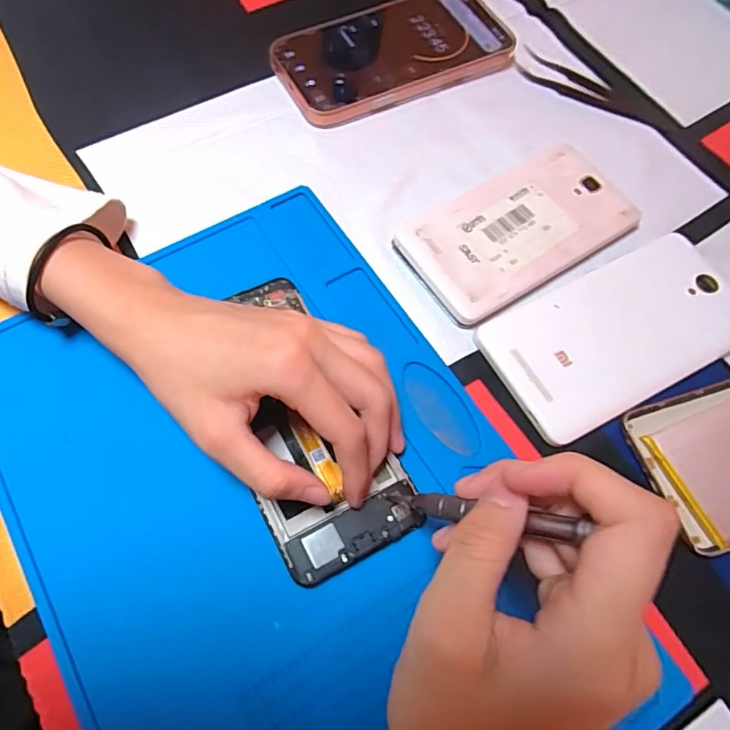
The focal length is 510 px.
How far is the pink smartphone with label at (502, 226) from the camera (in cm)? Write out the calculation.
Edges: (424, 284), (601, 176)
Real span ≈ 12.5 cm
Span in pixels = √((601 − 424)² + (284 − 176)²) = 207 px
Depth = focal length × real span ÷ span in pixels = 510 × 12.5 ÷ 207 = 30.8 cm
